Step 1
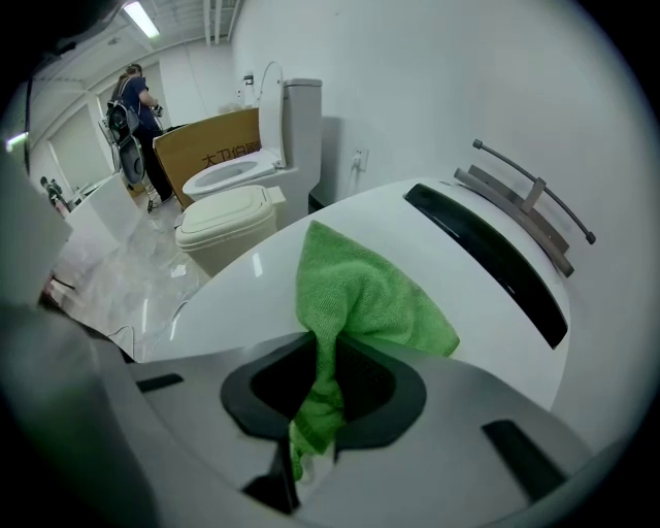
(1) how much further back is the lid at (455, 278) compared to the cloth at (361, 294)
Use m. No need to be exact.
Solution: Approximately 0.03 m
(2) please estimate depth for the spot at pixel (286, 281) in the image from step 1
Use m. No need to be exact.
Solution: Approximately 0.15 m
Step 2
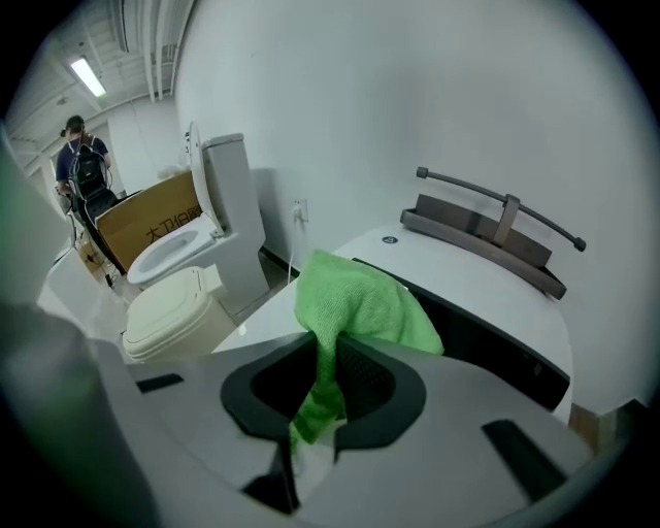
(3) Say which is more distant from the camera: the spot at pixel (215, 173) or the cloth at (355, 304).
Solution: The spot at pixel (215, 173)
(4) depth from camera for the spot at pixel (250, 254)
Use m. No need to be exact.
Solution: Approximately 0.60 m
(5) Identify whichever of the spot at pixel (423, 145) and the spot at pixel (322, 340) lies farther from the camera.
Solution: The spot at pixel (423, 145)
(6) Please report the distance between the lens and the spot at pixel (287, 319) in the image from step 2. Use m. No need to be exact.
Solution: Approximately 0.16 m
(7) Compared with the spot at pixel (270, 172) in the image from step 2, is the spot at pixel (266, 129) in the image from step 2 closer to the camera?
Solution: Yep
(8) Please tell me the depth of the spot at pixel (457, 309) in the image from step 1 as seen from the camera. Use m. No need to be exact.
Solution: Approximately 0.12 m
